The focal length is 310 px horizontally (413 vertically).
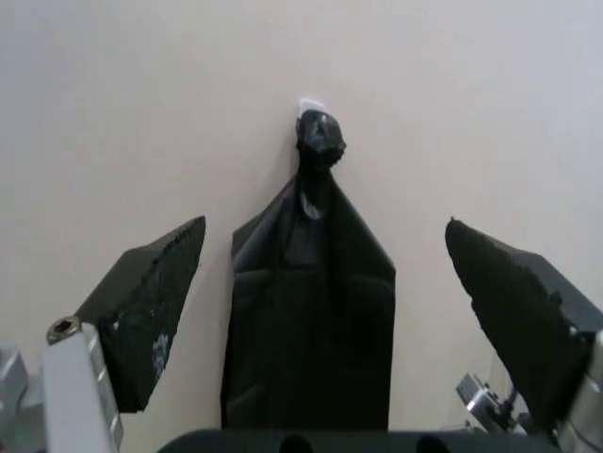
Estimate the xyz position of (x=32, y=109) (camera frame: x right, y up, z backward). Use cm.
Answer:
(-30.3, 10.1, -34.1)

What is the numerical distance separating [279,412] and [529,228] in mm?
789

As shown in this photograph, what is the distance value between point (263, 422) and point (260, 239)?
19.6cm

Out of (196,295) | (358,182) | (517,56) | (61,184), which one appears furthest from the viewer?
(517,56)

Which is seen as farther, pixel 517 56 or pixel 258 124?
pixel 517 56

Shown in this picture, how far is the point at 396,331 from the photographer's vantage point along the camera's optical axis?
0.60 meters

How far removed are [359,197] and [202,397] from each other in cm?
35.7

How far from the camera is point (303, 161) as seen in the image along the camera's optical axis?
474 millimetres

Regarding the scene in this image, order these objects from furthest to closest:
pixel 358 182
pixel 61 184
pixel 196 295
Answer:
pixel 358 182
pixel 196 295
pixel 61 184

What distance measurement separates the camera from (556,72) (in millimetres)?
846

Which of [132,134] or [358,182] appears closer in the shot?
[132,134]

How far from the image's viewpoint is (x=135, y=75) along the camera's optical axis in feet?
1.28

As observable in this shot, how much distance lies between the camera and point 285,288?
0.46 m

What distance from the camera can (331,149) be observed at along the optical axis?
1.529 ft

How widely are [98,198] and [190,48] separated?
192 mm

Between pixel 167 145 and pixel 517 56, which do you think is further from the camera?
pixel 517 56

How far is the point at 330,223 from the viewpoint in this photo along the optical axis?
0.50m

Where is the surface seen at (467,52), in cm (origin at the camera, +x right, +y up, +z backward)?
(38.7, 30.5, -70.3)

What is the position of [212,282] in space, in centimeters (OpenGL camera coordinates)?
(-12.6, -5.8, -43.8)

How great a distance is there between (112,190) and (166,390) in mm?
208

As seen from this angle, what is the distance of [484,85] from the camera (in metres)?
0.73

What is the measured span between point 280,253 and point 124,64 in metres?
0.27

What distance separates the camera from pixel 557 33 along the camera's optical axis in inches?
32.74
